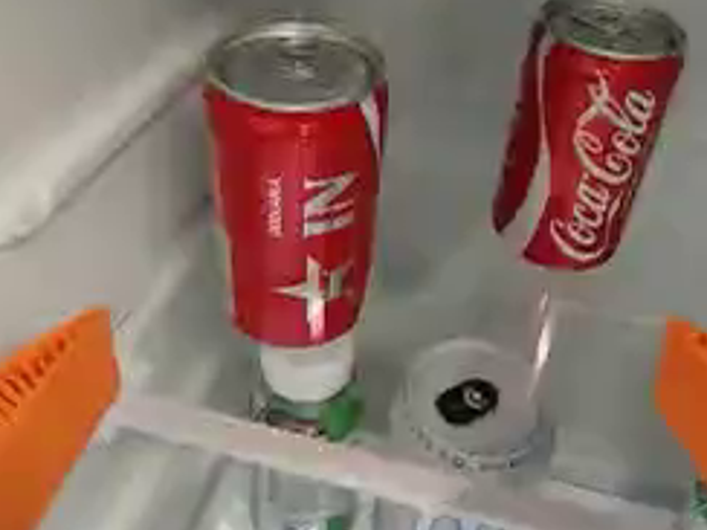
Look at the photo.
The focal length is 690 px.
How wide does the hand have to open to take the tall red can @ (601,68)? 5.3 centimetres
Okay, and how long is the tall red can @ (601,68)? 11.0 centimetres
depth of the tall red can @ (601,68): 24.2 centimetres
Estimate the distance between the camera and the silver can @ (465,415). 25.7 centimetres
